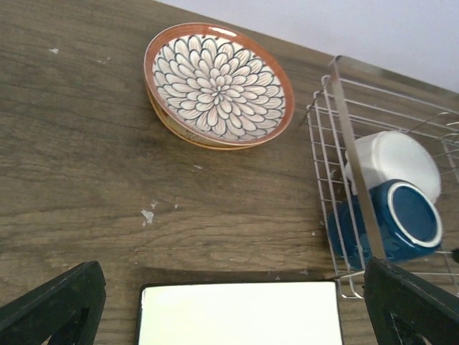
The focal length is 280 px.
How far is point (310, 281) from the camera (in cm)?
31.5
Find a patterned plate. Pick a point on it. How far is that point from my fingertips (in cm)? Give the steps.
Where the fingertips would meet: at (234, 277), depth ≈ 9.5 cm
Patterned plate: at (216, 82), depth ≈ 39.9 cm
Forward = object depth - fingertip depth = 39.9 - 9.5 = 30.4 cm
Right of the fingertips ≈ -2.4 cm
Down from the fingertips ≈ -16.6 cm
Straight-line distance = √(forward² + right² + down²) = √(30.4² + (-2.4)² + (-16.6)²) = 34.7 cm
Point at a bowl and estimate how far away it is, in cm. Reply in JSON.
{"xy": [391, 154], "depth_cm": 38.7}
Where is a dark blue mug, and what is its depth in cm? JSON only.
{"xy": [407, 215], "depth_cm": 28.3}
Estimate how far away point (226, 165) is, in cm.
36.8
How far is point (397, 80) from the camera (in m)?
0.416
